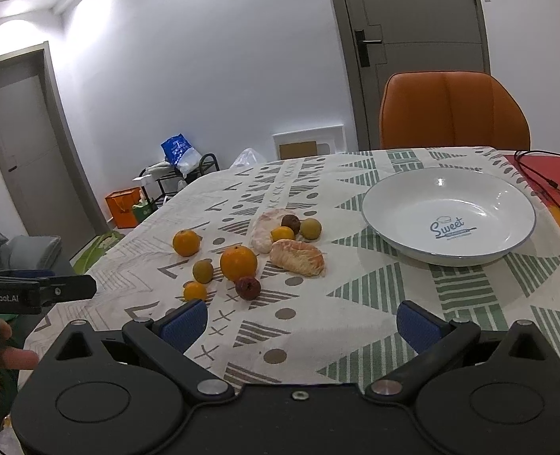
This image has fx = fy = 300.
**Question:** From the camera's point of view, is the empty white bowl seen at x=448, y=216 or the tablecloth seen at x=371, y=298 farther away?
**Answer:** The empty white bowl.

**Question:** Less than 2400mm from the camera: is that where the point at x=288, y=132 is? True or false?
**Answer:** True.

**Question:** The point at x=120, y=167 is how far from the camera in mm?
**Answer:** Around 2397mm.

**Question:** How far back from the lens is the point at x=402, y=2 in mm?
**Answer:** Around 1229mm.

